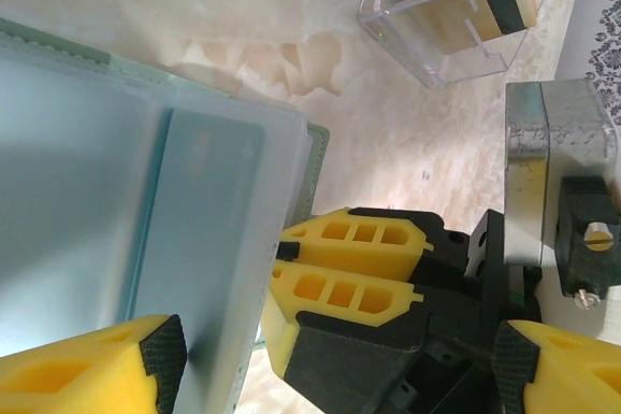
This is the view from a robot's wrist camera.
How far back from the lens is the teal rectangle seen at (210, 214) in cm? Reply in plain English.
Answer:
It's 10.1 centimetres away.
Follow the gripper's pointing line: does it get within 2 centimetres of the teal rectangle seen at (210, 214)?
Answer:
Nope.
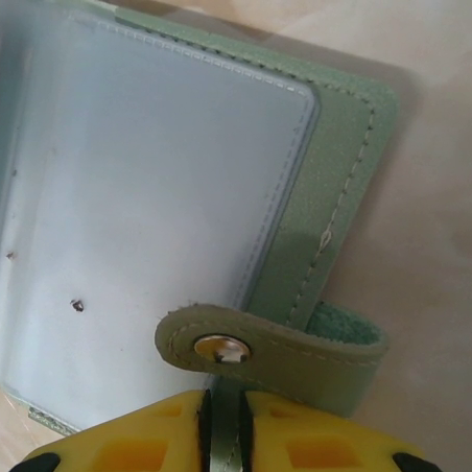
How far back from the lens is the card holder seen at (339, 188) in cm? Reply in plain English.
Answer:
It's 7.5 centimetres away.
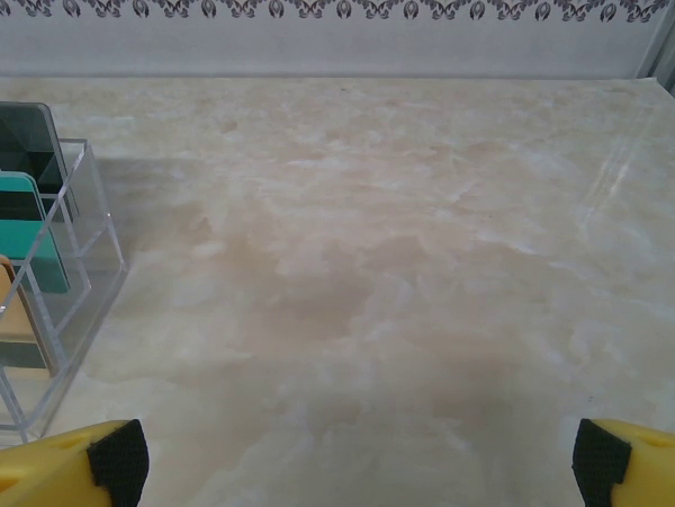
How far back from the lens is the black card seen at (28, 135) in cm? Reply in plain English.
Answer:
It's 19.4 centimetres away.
